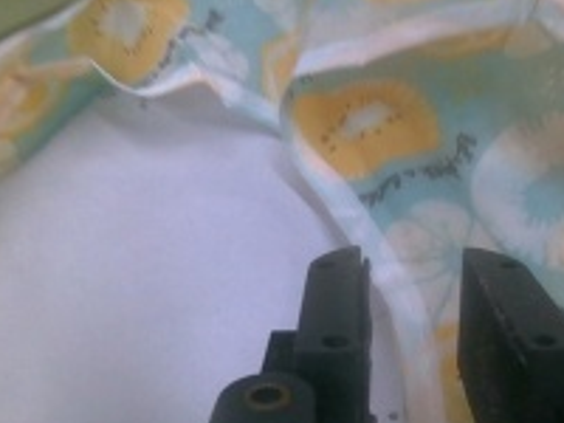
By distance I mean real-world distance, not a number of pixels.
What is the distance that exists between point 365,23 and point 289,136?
0.124 ft

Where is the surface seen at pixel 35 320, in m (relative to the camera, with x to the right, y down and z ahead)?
(-0.066, 0.030, 0.172)

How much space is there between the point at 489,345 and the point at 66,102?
6.31 inches

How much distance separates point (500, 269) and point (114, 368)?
10.7 cm

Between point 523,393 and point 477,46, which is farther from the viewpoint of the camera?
point 477,46

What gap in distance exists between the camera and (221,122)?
19.7 cm

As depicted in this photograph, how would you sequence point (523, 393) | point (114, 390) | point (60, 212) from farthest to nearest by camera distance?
point (60, 212) → point (114, 390) → point (523, 393)

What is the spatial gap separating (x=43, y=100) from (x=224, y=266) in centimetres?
7.8

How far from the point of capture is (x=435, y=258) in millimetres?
143

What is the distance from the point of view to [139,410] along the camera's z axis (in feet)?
0.498

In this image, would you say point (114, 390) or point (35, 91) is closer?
point (114, 390)

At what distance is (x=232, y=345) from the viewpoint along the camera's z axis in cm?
15.7

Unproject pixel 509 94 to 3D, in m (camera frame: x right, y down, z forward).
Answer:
(0.062, -0.032, 0.163)

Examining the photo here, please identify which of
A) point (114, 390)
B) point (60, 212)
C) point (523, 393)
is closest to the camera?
point (523, 393)

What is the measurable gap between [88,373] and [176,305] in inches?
1.08

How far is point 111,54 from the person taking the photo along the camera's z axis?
8.10 inches

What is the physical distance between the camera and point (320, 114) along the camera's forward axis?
0.175 metres

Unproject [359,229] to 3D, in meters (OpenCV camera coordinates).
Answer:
(0.019, 0.005, 0.150)

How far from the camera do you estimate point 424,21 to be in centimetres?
16.8

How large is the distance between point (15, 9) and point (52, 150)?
65 millimetres

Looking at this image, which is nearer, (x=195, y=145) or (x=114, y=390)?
(x=114, y=390)

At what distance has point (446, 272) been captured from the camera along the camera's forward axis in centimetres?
14.0

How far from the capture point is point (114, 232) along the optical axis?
0.609ft
